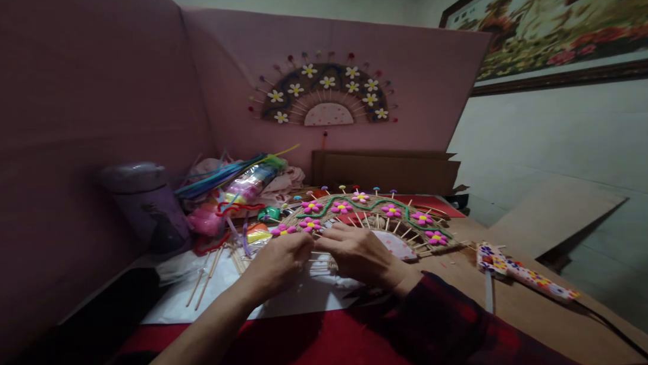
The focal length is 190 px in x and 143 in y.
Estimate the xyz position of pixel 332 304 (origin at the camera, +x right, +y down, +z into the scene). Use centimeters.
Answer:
(1.3, 23.2, 27.1)

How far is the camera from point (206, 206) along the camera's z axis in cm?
39.4

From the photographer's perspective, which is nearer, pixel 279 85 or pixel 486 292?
pixel 486 292

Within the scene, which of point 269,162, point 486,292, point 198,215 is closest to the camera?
point 486,292

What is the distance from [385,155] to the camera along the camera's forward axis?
63.6 cm

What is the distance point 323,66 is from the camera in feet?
1.542

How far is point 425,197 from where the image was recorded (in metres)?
0.640

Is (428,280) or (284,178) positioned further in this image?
(284,178)

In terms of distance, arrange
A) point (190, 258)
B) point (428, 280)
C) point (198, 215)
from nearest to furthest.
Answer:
1. point (428, 280)
2. point (190, 258)
3. point (198, 215)

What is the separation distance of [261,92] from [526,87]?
1.566 m

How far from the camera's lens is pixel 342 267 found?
24.7 centimetres

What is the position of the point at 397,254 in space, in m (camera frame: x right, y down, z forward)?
(0.136, 0.174, 0.344)

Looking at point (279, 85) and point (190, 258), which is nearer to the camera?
point (190, 258)

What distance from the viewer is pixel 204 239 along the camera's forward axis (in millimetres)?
393

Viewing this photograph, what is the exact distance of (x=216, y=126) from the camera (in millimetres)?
542

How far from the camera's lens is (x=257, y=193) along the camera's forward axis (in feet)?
1.593

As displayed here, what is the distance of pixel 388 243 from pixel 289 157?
16.91 inches

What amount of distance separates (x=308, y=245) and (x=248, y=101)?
0.509 meters

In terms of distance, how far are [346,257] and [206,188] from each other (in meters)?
0.337

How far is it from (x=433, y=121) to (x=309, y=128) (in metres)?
0.400

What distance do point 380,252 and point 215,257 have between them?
0.301m

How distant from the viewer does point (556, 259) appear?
3.456 ft

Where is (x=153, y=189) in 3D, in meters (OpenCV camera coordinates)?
(-0.255, 0.013, 0.282)
